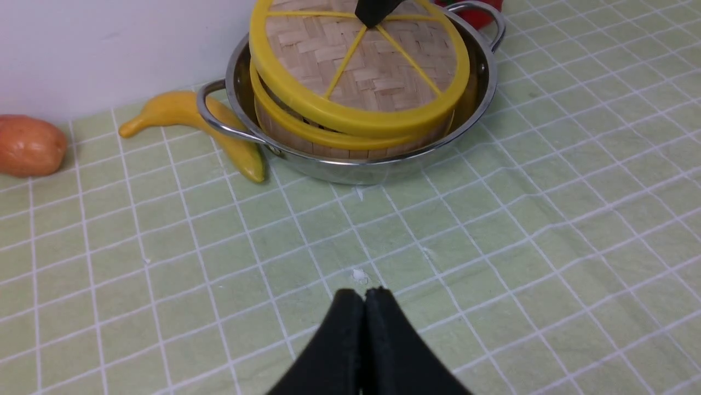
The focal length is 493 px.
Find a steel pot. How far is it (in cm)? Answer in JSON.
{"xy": [481, 91], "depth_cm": 49.0}
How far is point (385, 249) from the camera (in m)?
0.458
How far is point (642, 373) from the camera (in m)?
0.385
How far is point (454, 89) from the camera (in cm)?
46.5
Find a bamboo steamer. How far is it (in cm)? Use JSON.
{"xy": [306, 140], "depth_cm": 45.3}
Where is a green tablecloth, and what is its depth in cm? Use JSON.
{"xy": [520, 247], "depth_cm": 45.7}
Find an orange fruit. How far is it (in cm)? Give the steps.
Position in the image: (30, 146)
Opposite edges: (33, 117), (33, 175)
Apparent span = 175 − 117 = 58 px
Real span ≈ 5.9 cm
Distance = focal length × real span ÷ apparent span = 493 × 5.9 ÷ 58 = 50.2 cm
